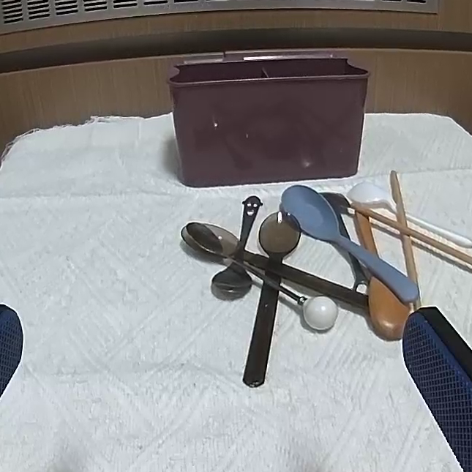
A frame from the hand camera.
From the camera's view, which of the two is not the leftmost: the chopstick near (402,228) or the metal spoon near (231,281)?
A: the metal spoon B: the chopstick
B
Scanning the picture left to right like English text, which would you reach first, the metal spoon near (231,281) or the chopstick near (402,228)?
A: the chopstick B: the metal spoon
B
